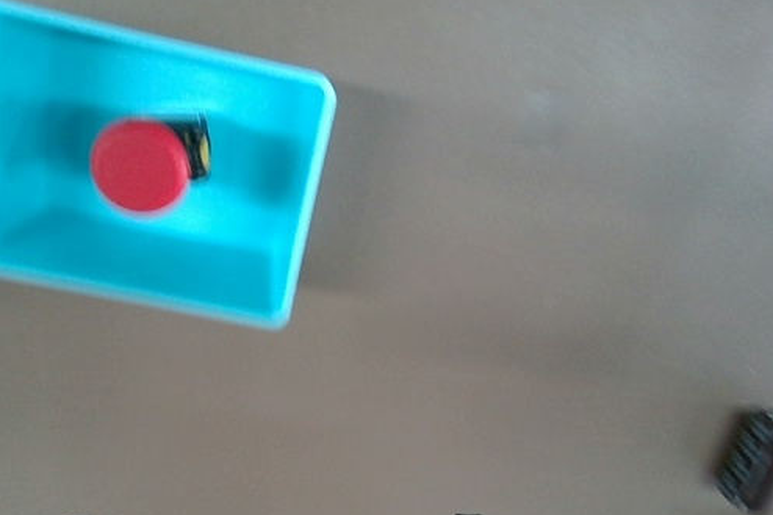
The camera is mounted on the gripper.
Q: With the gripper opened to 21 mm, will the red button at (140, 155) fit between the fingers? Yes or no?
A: No
